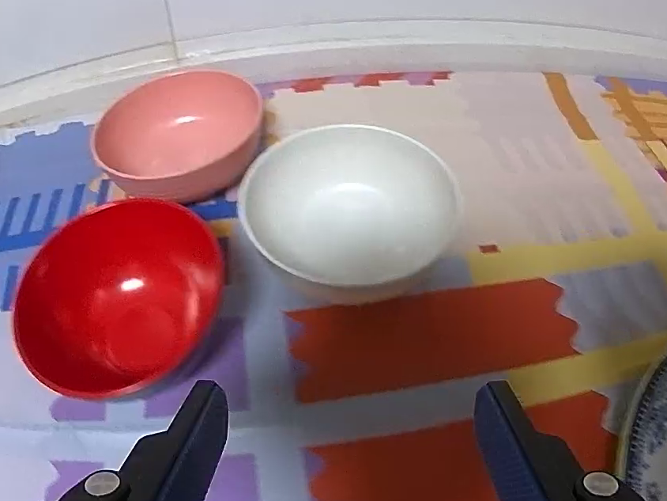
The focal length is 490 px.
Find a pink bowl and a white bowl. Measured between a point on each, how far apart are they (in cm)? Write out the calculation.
Pink bowl: pixel (179, 135), depth: about 36.0 cm
White bowl: pixel (349, 210), depth: about 33.2 cm
Offset in the image plane: about 15.0 cm
Depth offset = 36.0 - 33.2 = 2.8 cm
Distance = sqrt(offset in the image plane^2 + depth offset^2) = sqrt(15.0^2 + 2.8^2) = 15.3 cm
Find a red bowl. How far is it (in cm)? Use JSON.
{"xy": [120, 297], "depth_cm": 26.5}
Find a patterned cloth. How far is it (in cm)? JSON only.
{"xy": [436, 329], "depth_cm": 28.5}
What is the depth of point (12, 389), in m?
0.25
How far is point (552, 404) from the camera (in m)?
0.26
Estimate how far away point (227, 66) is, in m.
0.39
